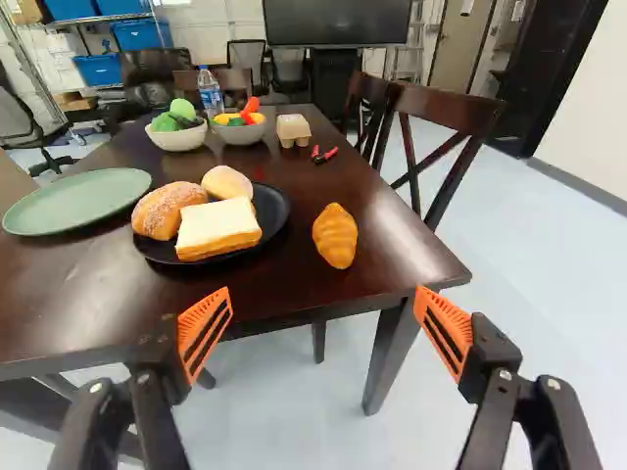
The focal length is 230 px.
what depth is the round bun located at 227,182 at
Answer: 42.6 centimeters.
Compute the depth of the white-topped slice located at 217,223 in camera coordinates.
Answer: 34.4 centimeters.
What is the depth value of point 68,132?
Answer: 310.5 centimeters.
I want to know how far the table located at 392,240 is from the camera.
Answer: 38.3 centimeters.
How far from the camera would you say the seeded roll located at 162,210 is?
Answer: 36.4 centimeters.
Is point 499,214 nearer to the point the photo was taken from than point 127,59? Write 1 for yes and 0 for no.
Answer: 1
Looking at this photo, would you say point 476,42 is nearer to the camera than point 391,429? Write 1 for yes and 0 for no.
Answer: 0
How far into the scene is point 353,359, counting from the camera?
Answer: 93.0 centimeters.
